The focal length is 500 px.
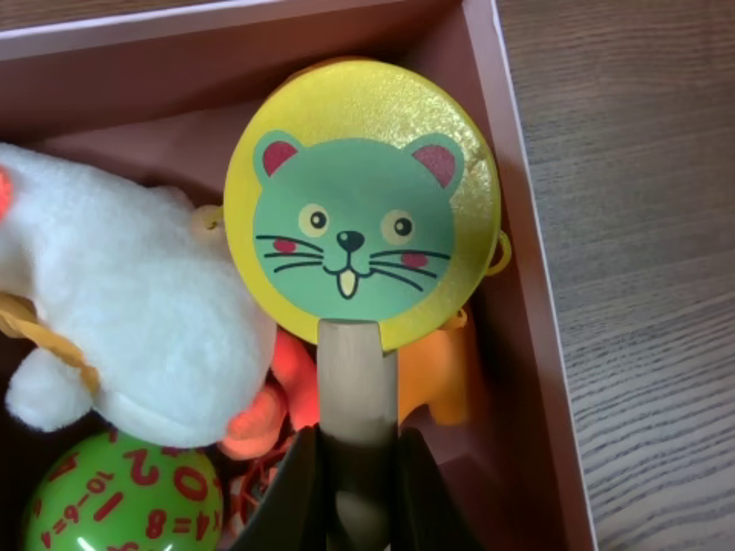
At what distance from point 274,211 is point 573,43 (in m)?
0.23

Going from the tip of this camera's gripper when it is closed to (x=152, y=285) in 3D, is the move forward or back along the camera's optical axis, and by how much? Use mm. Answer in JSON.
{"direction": "forward", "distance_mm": 46}

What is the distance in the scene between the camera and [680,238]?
0.28m

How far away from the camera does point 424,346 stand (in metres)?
0.17

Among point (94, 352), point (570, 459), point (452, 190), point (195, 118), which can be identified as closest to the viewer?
point (452, 190)

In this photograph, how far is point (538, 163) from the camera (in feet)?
0.82

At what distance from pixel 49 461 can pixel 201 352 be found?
0.362 feet

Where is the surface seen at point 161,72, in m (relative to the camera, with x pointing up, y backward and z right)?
(0.060, -0.146, -0.061)

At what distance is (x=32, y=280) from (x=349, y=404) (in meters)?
0.12

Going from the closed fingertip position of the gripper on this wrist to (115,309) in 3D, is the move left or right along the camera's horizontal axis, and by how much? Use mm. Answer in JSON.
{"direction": "left", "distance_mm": 70}

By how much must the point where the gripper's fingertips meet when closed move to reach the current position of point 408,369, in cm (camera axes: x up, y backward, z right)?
(0.2, -7.6, 1.5)

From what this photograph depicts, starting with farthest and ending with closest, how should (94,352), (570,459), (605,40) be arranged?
(605,40) → (570,459) → (94,352)

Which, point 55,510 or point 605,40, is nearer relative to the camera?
point 55,510

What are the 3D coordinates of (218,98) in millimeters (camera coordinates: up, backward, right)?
(67, -189, -57)

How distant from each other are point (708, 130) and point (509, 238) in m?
0.20

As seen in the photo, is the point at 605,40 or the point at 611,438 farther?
the point at 611,438

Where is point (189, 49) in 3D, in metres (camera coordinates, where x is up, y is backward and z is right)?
(0.061, -0.133, -0.048)

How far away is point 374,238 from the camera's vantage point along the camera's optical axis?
0.285 feet

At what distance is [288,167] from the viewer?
8.8 cm

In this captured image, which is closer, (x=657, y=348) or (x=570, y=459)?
(x=570, y=459)

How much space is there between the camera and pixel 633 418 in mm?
278

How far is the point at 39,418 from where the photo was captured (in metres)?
0.13

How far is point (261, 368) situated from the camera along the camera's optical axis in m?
0.16

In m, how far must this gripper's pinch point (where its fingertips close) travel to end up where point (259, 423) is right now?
0.08

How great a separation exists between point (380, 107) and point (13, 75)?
101 mm

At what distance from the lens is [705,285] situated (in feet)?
0.93

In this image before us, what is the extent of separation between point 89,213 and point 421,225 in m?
0.11
